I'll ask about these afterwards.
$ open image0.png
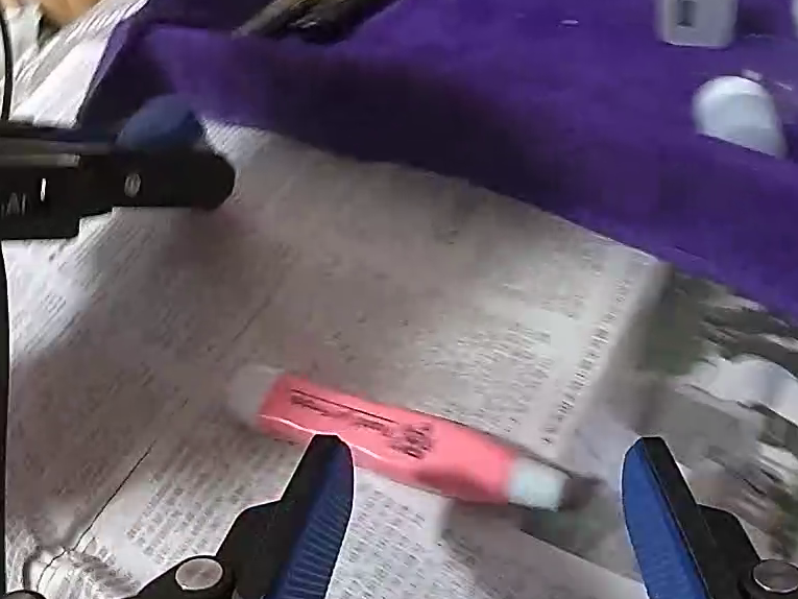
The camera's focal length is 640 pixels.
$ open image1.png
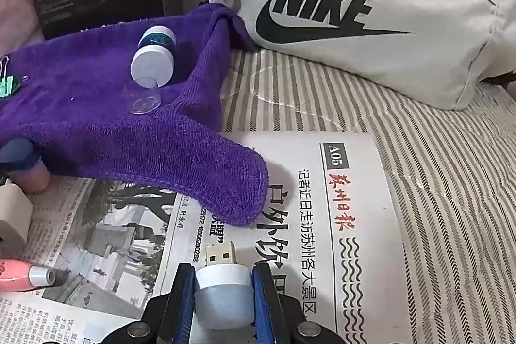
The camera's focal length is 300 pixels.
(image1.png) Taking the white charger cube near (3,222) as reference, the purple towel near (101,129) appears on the right side in the photo.
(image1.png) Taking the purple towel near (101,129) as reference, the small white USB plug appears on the right side in the photo.
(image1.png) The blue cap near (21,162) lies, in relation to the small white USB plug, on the left side of it in the image.
